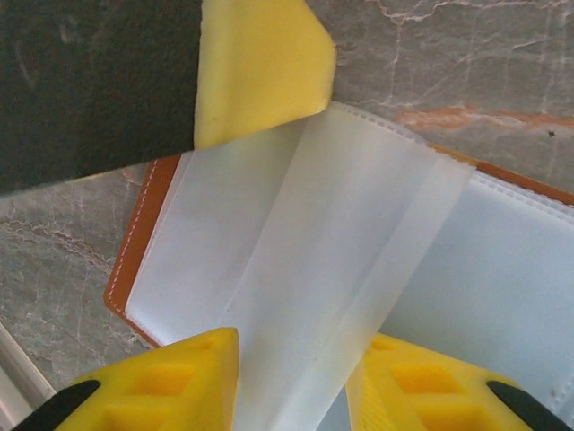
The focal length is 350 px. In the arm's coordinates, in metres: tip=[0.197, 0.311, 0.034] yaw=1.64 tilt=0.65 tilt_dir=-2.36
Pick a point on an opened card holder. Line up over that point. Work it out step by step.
Opened card holder: at (207, 260)
Going straight down, the gripper lands at: (314, 328)
Offset right in the image ≈ -0.042 m
Offset up in the image ≈ 0.019 m
Image right, in the arm's axes = (cos(yaw), sin(yaw)) = (cos(1.64), sin(1.64)) = (-0.069, 0.998)
Image up, in the arm's axes = (-sin(yaw), cos(yaw)) = (-0.998, -0.069)
Move = offset right × image right + offset up × image up = -0.042 × (-0.069, 0.998) + 0.019 × (-0.998, -0.069) = (-0.016, -0.043) m
Goal = tip + move = (0.197, 0.311) + (-0.016, -0.043) = (0.181, 0.268) m
Length of the move = √((-0.016)² + (-0.043)²) = 0.046 m
Lined up before moving (within 0.02 m)? 0.046 ≥ 0.02, so no
